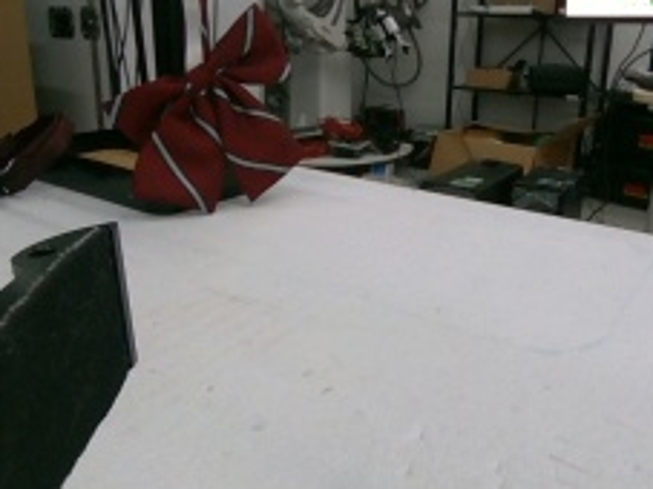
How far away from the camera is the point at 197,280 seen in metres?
0.343

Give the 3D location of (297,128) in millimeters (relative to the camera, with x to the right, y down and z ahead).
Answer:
(-144, -604, 3223)

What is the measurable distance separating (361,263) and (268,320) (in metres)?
0.088

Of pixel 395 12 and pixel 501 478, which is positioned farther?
pixel 395 12

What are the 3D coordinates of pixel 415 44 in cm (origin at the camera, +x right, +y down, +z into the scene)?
(50.2, -112.1, 343.8)

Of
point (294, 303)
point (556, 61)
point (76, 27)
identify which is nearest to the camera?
point (294, 303)

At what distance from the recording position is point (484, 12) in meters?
2.951

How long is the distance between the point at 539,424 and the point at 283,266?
179 mm

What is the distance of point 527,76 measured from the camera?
2.931m

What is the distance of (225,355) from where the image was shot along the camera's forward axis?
0.268 meters

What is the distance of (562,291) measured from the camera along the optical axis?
0.327 metres

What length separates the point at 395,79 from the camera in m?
3.569

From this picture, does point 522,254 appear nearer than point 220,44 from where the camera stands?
Yes

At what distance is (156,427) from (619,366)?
18.4 cm

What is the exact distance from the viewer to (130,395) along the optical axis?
24.0 cm

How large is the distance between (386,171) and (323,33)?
0.723 metres

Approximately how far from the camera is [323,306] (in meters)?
0.312

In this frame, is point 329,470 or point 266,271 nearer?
point 329,470

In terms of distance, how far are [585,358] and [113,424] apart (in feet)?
0.619

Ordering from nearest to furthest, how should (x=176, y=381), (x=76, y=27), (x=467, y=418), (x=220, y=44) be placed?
(x=467, y=418), (x=176, y=381), (x=220, y=44), (x=76, y=27)

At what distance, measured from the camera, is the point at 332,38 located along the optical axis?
2893 mm

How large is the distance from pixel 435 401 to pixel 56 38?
2368 mm

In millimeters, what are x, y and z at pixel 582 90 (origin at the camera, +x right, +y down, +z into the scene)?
(1170, -704, 2766)
